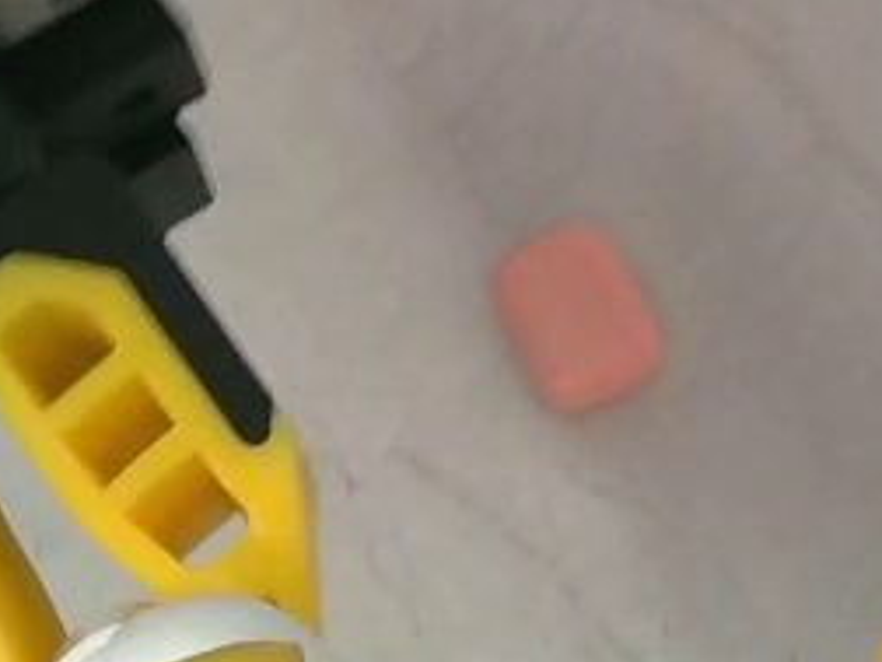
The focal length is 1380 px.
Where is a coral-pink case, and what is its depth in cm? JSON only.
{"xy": [579, 320], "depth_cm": 44.6}
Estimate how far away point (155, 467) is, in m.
0.15
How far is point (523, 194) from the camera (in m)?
0.49
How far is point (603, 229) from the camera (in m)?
0.48
